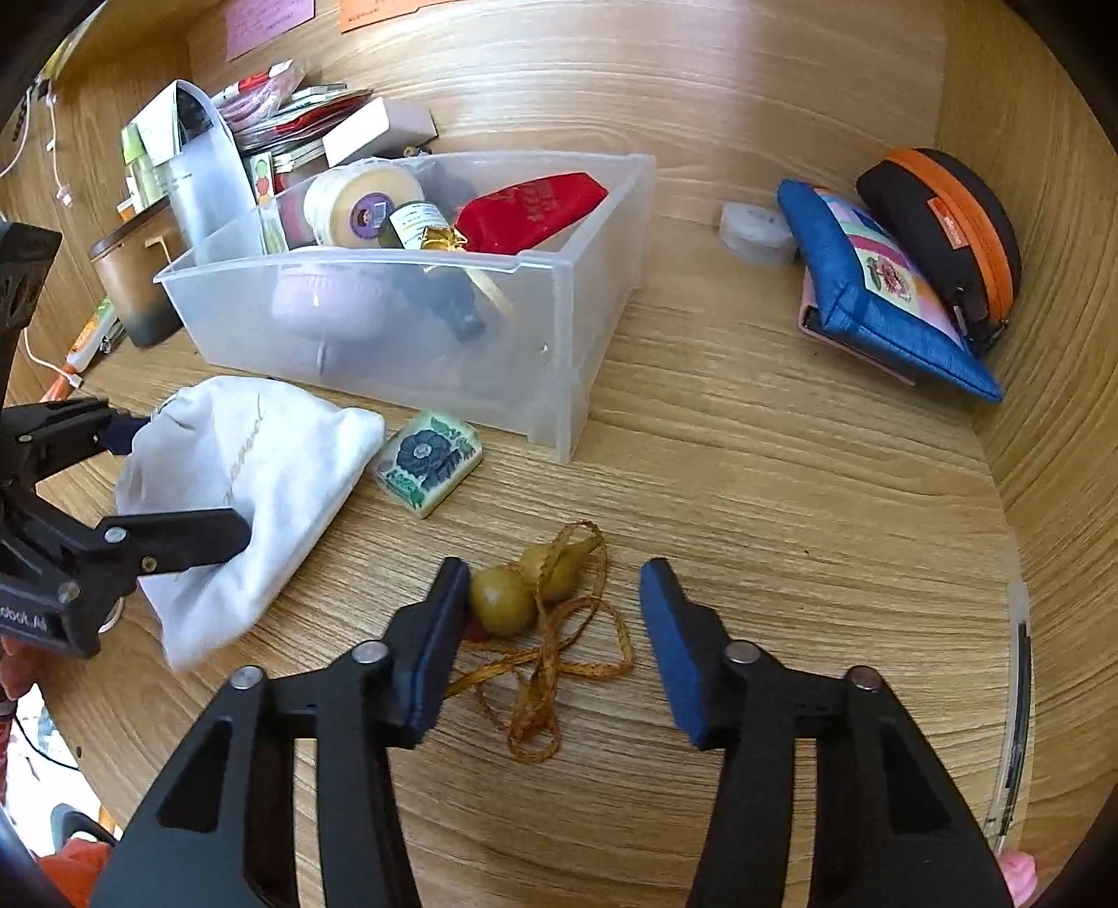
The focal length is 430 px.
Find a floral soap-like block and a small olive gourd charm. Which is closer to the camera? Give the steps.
Floral soap-like block: pixel (427, 461), depth ≈ 14.4 cm
Small olive gourd charm: pixel (510, 601), depth ≈ 10.8 cm
Comparison: 10.8 < 14.4
Closer to the camera: small olive gourd charm
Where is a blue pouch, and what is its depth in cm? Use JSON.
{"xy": [880, 293], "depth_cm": 14.6}
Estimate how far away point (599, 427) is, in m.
0.167
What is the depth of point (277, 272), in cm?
12.6
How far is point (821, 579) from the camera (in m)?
0.123
